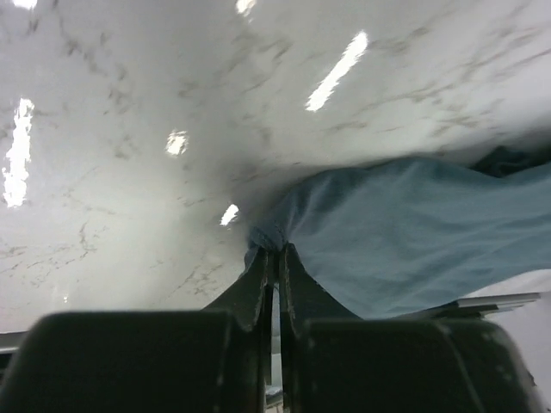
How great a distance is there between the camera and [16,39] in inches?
3.15

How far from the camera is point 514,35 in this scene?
0.386ft

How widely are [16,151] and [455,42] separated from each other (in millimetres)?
148

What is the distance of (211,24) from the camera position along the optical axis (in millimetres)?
89

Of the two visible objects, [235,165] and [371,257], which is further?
[371,257]

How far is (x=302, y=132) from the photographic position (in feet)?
0.43

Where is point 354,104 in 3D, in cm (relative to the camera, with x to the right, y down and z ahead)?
(2.8, -3.9, 12.6)

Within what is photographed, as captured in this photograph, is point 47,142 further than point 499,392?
Yes

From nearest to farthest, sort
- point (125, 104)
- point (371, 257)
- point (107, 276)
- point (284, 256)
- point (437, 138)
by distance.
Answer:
point (125, 104) < point (284, 256) < point (437, 138) < point (107, 276) < point (371, 257)

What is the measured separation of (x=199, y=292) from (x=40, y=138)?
153mm

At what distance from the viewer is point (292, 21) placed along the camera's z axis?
93 millimetres

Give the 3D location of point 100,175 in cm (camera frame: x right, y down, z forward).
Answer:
(-6.6, -1.2, 12.2)

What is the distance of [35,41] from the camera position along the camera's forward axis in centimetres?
8.1

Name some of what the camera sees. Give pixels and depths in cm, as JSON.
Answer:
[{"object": "cloth", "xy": [271, 235], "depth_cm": 15.5}, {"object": "t-shirt", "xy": [413, 233], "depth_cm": 21.1}]

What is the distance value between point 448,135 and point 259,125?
0.09m

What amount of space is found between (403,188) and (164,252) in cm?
12.8

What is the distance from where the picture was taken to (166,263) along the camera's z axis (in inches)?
7.41

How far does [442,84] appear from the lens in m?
0.13
